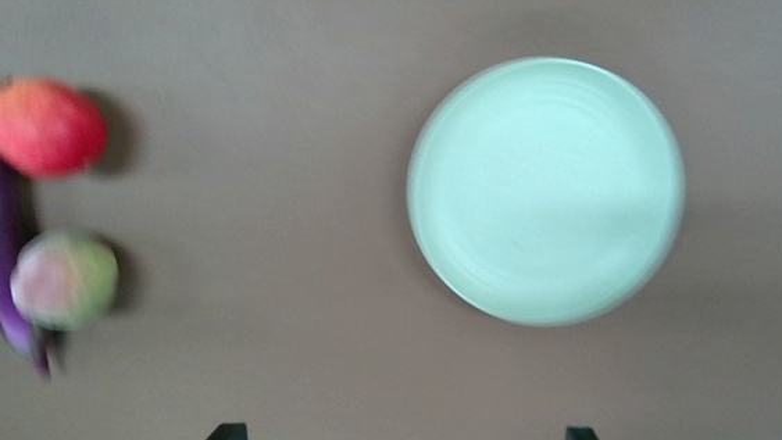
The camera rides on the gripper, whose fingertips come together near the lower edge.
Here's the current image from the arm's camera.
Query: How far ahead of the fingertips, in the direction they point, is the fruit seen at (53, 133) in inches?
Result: Roughly 10.6 in ahead of the tips.
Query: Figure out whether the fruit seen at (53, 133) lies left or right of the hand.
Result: Left, that's it.
